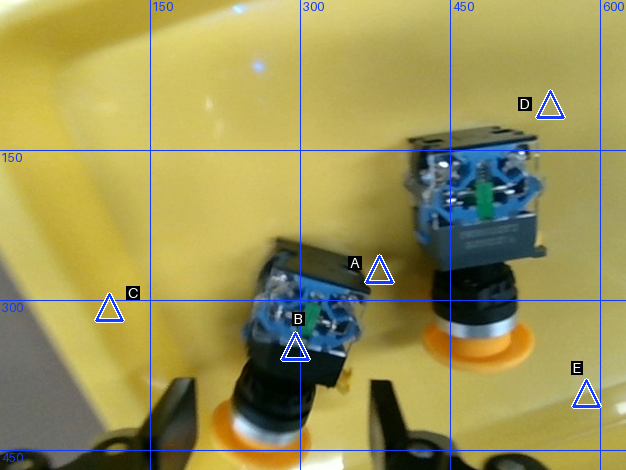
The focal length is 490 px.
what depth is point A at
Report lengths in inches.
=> Approximately 7.3 in.
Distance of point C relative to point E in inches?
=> Just about 8.0 in.
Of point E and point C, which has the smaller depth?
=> Point C, it seems.
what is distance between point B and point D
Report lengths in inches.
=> About 4.8 in apart.
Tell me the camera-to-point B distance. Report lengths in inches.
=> Estimated at 6.3 in.
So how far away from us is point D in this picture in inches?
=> 6.6 in.
